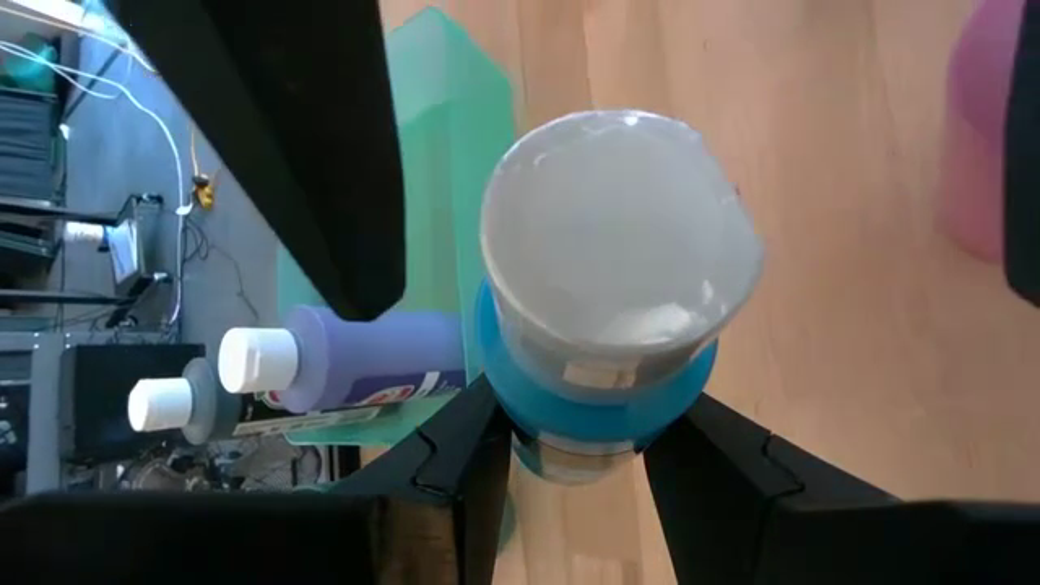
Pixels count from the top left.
open gripper how much for the white cap @ (257, 359)? Use cm.

3.2 centimeters.

